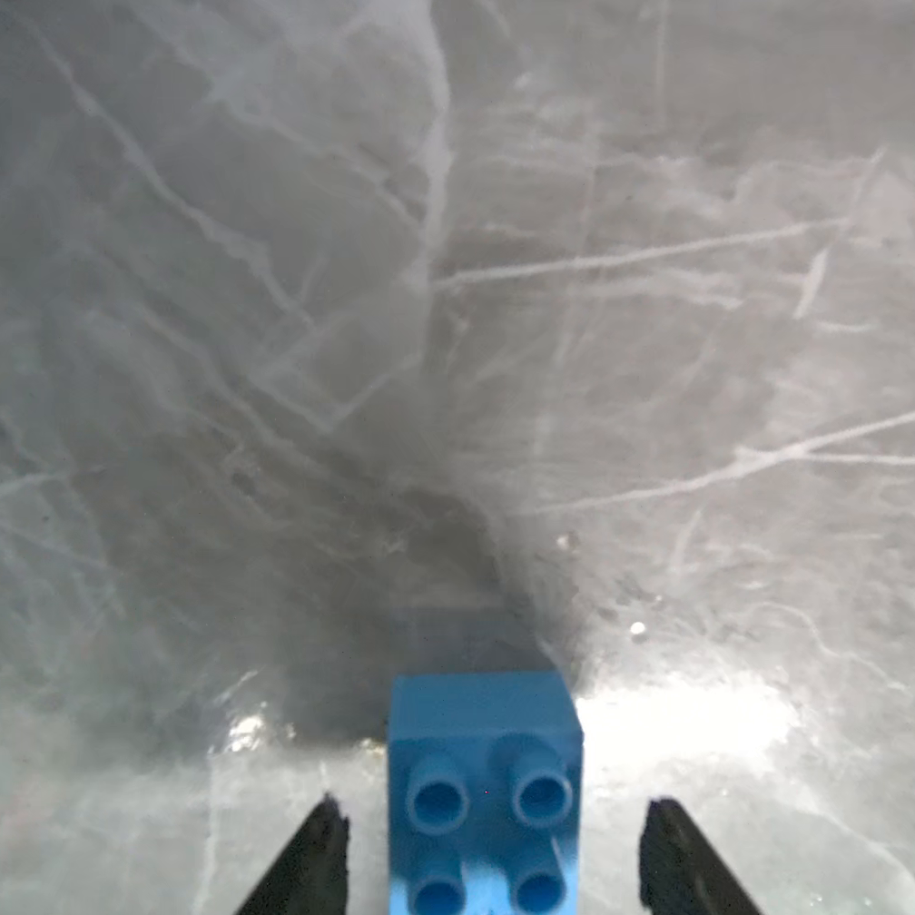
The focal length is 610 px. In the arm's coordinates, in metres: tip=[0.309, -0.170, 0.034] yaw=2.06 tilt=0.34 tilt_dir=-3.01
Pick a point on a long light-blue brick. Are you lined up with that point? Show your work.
Long light-blue brick: at (483, 843)
Going straight down, the gripper lands at: (506, 831)
Offset right in the image: about -0.003 m
Offset up in the image: about -0.002 m
Image right, in the arm's axes = (cos(yaw), sin(yaw)) = (cos(2.06), sin(2.06)) = (-0.470, 0.883)
Image up, in the arm's axes = (-sin(yaw), cos(yaw)) = (-0.883, -0.470)
Move = offset right * image right + offset up * image up = -0.003 * (-0.470, 0.883) + (-0.002) * (-0.883, -0.470) = (0.003, -0.002) m
Target = tip + move = (0.309, -0.170) + (0.003, -0.002) = (0.312, -0.172) m
Length of the move = sqrt(0.003^2 + (-0.002)^2) = 0.004 m
Lined up (within 0.02 m)? 0.004 < 0.02, so yes
